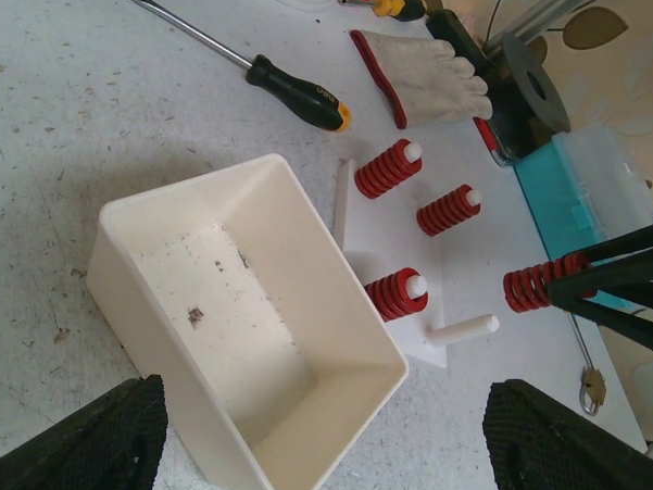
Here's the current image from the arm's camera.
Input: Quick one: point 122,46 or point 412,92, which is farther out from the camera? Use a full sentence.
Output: For point 412,92 versus point 122,46, the deeper object is point 412,92.
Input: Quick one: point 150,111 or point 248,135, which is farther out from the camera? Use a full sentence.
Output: For point 248,135 versus point 150,111, the deeper object is point 248,135.
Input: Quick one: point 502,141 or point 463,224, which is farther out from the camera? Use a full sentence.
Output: For point 463,224 versus point 502,141, the deeper object is point 502,141.
